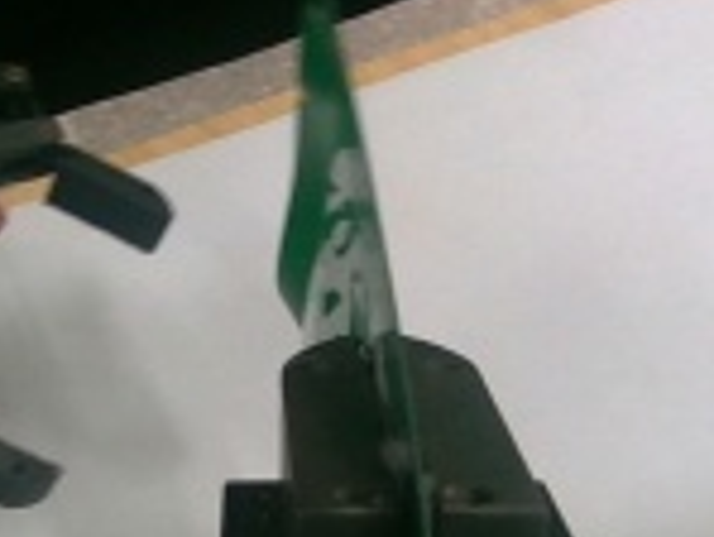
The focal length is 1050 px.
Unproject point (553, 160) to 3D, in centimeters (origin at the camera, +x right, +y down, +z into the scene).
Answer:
(8.2, -4.4, 45.1)

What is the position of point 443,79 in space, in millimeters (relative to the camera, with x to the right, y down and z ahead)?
(39, -86, 494)

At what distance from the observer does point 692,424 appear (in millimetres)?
355

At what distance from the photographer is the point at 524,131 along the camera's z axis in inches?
18.32

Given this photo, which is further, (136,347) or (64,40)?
(64,40)

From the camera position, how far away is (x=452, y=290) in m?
0.404

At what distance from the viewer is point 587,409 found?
362 millimetres

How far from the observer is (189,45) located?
1337 millimetres

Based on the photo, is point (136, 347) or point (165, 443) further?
point (136, 347)

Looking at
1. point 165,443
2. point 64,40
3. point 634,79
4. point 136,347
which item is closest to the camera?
point 165,443

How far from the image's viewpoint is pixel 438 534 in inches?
3.03

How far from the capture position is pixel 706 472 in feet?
1.122

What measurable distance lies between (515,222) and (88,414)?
7.24 inches

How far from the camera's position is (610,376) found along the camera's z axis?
1.216 feet

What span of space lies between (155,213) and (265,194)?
0.132m

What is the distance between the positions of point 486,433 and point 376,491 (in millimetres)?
13

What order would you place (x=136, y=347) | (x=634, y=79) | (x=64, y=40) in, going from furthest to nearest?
(x=64, y=40), (x=634, y=79), (x=136, y=347)

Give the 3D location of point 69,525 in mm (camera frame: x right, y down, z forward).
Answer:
(-97, 87, 341)

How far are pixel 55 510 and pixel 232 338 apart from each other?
0.093 meters

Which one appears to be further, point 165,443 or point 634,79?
point 634,79

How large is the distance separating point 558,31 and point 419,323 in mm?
193

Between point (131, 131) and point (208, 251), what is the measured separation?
47.21 inches

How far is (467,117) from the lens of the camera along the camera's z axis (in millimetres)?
475
